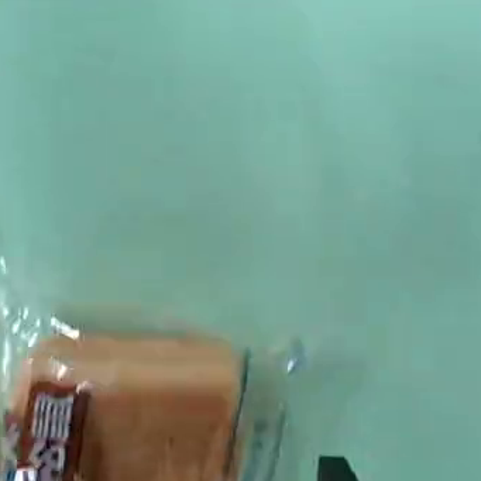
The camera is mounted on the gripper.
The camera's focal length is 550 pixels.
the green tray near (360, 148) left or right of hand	Right
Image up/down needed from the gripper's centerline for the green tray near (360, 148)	Up
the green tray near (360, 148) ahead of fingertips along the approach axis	58 mm
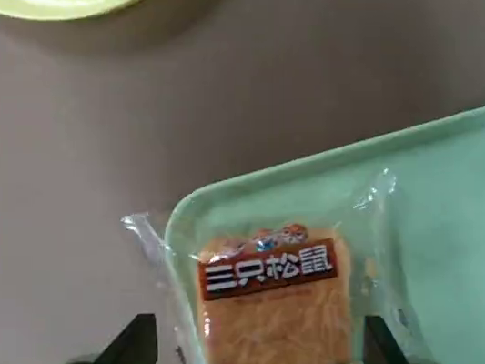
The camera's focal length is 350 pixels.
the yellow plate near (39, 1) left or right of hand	Left
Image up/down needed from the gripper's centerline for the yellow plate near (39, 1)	Up
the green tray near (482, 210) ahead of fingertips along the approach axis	55 mm
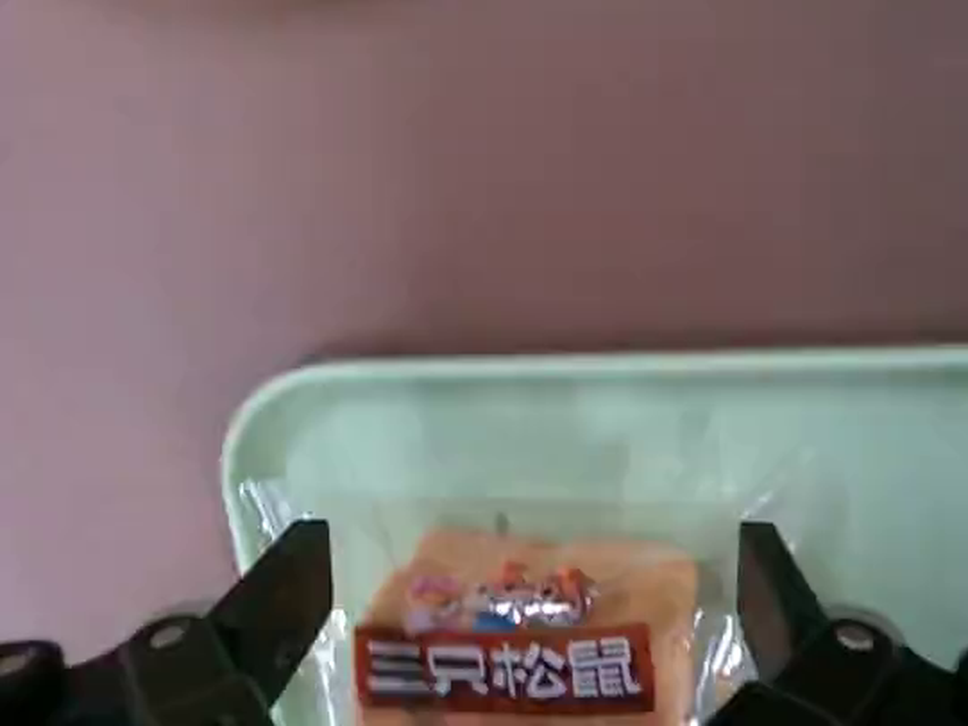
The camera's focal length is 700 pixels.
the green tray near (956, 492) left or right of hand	Right
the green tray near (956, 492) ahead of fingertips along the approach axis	16 mm
